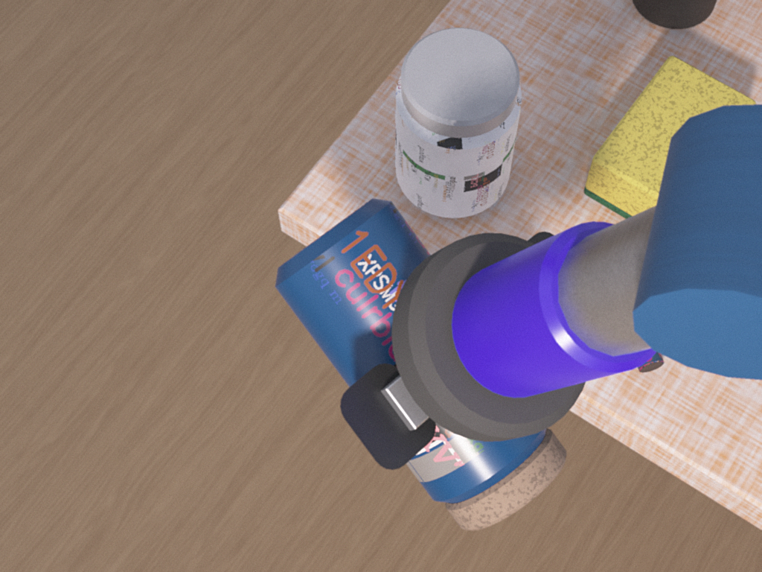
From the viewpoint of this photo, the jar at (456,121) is 62.4 cm away.
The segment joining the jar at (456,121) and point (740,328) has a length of 31.2 cm.
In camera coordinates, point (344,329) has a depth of 52.4 cm.
